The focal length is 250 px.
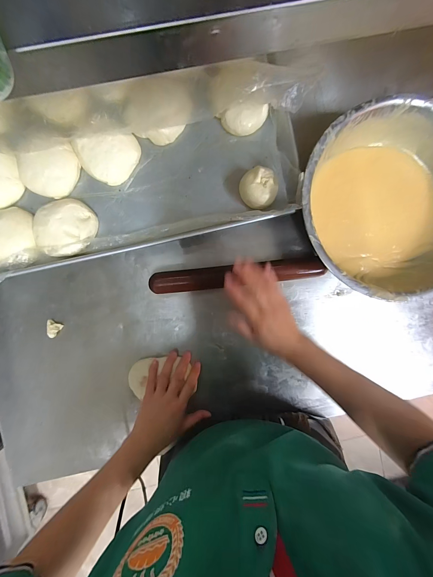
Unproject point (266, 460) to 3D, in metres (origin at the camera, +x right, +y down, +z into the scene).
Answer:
(0.051, 0.174, 0.252)

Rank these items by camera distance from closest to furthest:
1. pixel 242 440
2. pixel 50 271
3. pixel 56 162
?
pixel 242 440
pixel 56 162
pixel 50 271

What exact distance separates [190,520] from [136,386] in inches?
11.92

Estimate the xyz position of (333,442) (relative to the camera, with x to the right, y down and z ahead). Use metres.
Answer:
(0.209, 0.275, 0.445)

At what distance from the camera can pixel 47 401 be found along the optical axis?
49.3cm

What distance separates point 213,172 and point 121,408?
0.493 meters

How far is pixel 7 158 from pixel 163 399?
0.499 meters

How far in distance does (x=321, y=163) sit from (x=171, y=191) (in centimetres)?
27.9

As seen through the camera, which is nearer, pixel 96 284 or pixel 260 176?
pixel 260 176

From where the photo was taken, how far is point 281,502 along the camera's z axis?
199 mm

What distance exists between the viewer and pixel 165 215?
18.42 inches

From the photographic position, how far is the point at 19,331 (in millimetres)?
475

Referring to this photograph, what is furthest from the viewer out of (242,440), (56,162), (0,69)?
(56,162)

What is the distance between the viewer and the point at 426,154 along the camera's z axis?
1.519ft

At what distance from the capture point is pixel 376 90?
1.823ft

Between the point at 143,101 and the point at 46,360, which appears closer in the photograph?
the point at 143,101

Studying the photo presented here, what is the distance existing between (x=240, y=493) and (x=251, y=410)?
29.1 centimetres

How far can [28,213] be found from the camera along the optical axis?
1.476 ft

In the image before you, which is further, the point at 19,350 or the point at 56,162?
the point at 19,350

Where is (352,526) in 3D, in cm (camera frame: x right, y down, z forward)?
(9.7, 17.0, 17.8)

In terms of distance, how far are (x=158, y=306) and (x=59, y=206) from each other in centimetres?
24.4

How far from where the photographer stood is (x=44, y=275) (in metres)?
0.471

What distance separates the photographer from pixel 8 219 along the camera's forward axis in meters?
0.431
